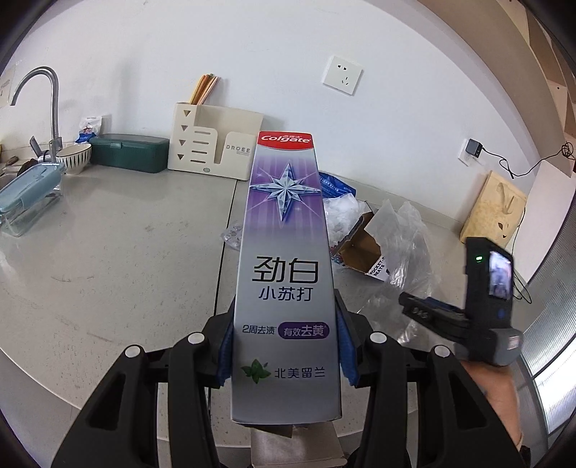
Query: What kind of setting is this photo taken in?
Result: A kitchen countertop
Query: What's the distance to the toothpaste box @ 286,266 from the camera position? A rough figure will do.
Result: 11 centimetres
Query: Range to the spot at pixel 349,332? A rough figure will do.
Result: 8 centimetres
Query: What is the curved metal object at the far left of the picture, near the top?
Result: A faucet
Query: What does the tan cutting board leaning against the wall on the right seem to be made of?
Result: Wood
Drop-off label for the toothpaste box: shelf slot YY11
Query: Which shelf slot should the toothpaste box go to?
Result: The toothpaste box should go to shelf slot YY11.
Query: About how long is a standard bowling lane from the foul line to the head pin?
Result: A standard bowling lane is 60 feet, or about 18.3 metres, from the foul line to the head pin.
